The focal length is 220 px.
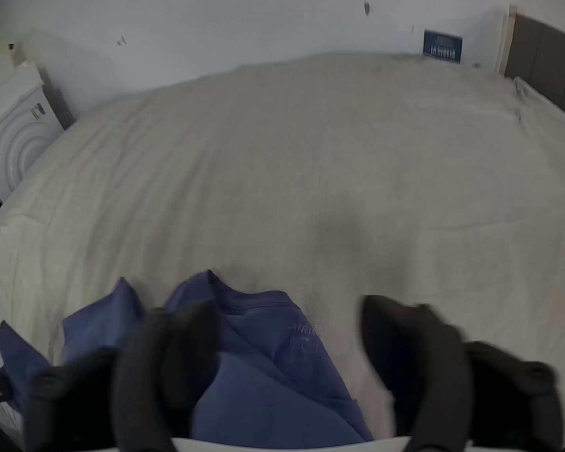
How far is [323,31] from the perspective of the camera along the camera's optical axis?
0.544m

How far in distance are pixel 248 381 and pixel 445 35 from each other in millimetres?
1048

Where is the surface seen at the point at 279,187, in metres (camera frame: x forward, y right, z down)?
(0.245, -0.003, -0.043)

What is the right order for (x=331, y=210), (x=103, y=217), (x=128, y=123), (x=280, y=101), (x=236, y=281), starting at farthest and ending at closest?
(x=128, y=123) > (x=280, y=101) > (x=103, y=217) > (x=331, y=210) > (x=236, y=281)

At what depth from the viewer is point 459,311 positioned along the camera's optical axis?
139 mm

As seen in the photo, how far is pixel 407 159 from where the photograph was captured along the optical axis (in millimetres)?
239

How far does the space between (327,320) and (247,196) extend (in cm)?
15.3

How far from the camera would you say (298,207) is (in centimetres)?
22.5

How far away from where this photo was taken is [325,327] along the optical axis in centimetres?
15.8

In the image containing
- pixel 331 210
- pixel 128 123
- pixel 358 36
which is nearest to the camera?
pixel 331 210

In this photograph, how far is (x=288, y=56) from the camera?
631 millimetres

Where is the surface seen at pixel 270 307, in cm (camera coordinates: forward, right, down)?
(16.8, -0.9, 6.4)

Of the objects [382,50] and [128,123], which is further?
[382,50]

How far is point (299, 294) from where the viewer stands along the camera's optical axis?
176 mm

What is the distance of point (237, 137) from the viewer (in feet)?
1.057

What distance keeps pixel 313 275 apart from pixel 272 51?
78.8 cm

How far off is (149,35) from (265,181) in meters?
0.895

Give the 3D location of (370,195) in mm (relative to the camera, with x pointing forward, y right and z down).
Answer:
(219, 92, -30)

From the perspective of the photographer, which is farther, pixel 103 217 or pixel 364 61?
pixel 364 61

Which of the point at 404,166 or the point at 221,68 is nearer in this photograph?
the point at 404,166

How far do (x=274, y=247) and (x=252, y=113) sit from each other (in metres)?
0.278

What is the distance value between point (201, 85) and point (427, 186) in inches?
25.96

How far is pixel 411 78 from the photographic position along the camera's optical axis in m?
0.392
